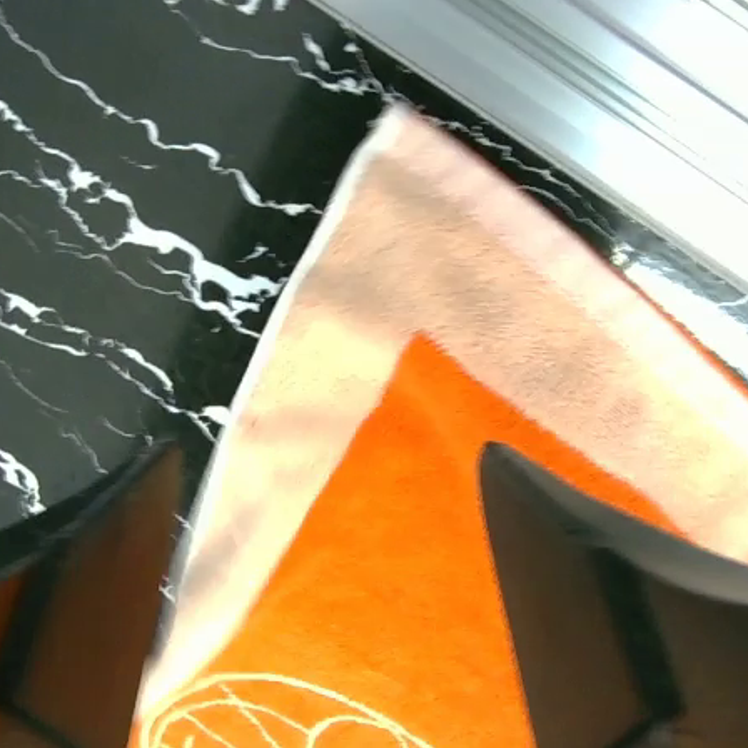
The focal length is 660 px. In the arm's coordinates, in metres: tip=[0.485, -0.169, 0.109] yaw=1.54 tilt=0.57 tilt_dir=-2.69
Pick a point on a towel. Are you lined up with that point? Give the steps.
Towel: at (446, 321)
Where the gripper would land: (405, 337)
Offset right in the picture ≈ 0.015 m
Offset up in the picture ≈ 0.007 m
Picture right, in the arm's axes = (cos(yaw), sin(yaw)) = (cos(1.54), sin(1.54)) = (0.031, 1.000)
Picture up, in the arm's axes = (-sin(yaw), cos(yaw)) = (-1.000, 0.031)
Move = offset right × picture right + offset up × picture up = 0.015 × (0.031, 1.000) + 0.007 × (-1.000, 0.031) = (-0.007, 0.015) m
Target = tip + move = (0.485, -0.169) + (-0.007, 0.015) = (0.478, -0.154) m
Distance to move = √((-0.007)² + 0.015²) = 0.017 m
Lined up (within 0.02 m)? 0.017 < 0.02, so yes
